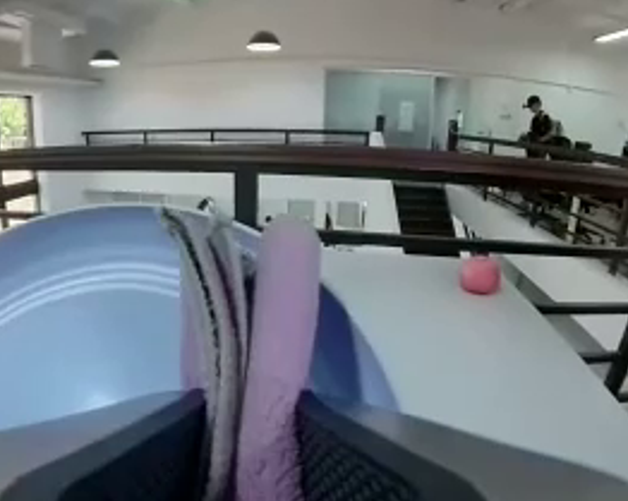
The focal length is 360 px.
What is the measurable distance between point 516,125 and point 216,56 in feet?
16.909

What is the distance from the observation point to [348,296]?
25.52 inches

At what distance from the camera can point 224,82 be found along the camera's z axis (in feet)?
18.339

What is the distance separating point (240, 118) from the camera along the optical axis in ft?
19.133

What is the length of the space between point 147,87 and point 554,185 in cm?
639.6

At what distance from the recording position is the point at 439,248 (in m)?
0.945

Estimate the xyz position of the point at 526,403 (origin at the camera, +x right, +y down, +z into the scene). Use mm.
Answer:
(256, 183, 401)

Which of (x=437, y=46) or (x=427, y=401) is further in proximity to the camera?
(x=437, y=46)

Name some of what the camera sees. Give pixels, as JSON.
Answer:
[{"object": "cloth", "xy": [250, 425]}, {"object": "plate", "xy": [44, 343]}]

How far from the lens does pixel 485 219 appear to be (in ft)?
14.633

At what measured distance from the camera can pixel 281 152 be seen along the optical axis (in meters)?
0.898

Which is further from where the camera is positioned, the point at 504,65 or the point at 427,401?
the point at 504,65

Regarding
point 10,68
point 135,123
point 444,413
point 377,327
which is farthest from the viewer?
point 135,123

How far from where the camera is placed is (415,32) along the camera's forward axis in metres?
5.290

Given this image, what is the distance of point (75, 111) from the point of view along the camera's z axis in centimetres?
549.7

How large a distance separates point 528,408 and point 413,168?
0.618 meters

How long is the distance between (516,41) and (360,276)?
6489 millimetres

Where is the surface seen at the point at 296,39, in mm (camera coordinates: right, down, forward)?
(-216, -3453, 5388)
